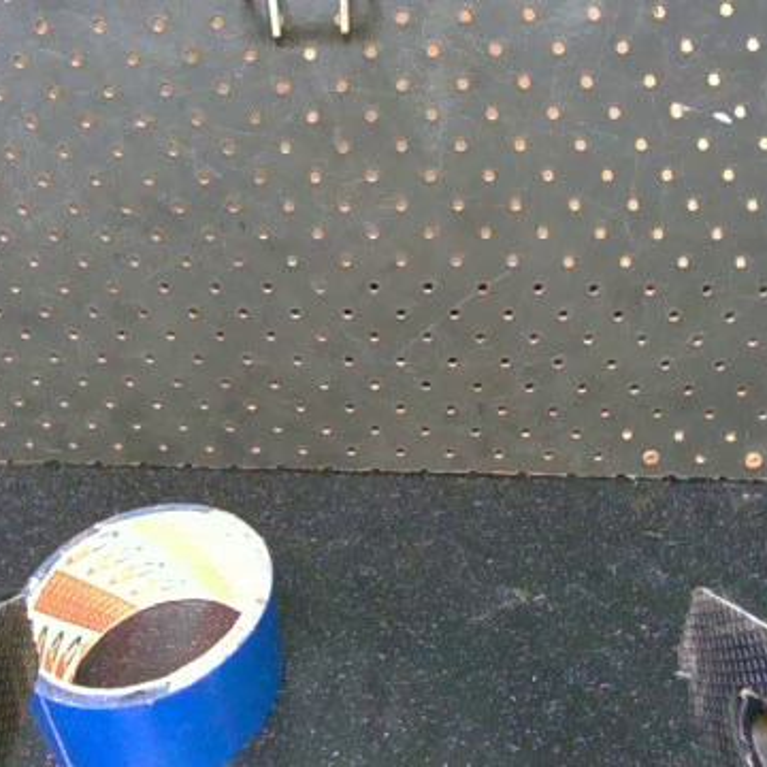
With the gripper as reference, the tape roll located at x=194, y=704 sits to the left.
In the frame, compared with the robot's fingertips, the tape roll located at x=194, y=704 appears lower.
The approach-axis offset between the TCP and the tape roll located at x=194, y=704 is 7.2 cm.
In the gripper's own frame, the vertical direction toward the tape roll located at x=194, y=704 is down.
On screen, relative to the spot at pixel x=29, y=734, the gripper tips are higher.
